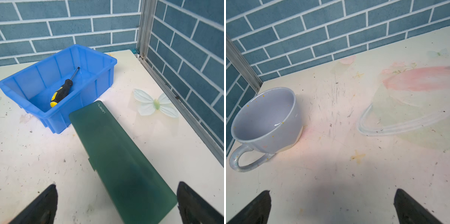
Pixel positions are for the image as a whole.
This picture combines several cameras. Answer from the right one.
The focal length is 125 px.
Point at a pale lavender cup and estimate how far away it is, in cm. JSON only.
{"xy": [267, 118], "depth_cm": 26.9}
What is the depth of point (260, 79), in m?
0.476
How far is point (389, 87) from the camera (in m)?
0.280
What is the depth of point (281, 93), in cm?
24.1
